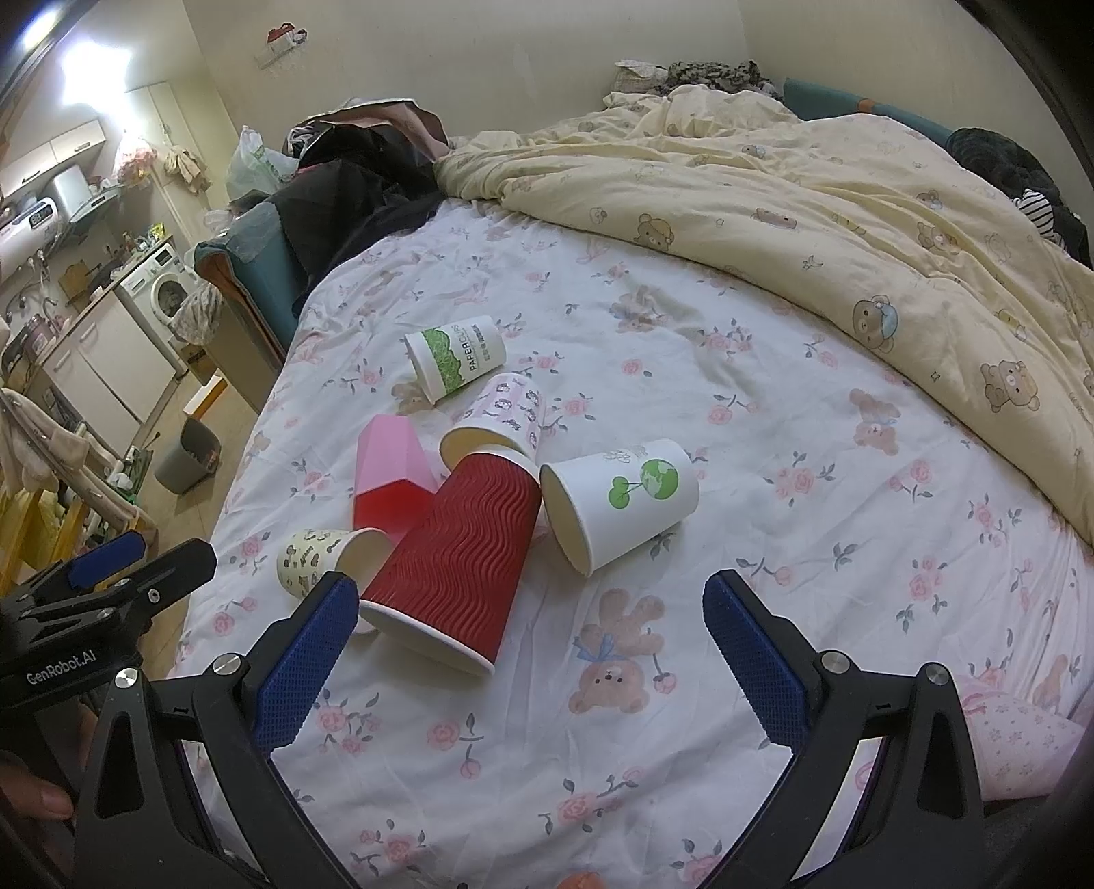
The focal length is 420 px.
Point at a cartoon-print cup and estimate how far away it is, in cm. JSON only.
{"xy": [609, 501], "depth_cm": 21.9}
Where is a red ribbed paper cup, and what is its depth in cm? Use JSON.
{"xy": [442, 593], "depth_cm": 19.8}
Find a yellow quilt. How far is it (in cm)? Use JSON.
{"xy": [852, 217], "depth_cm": 35.3}
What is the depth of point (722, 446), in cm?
29.3
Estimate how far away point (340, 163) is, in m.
0.75
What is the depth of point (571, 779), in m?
0.17
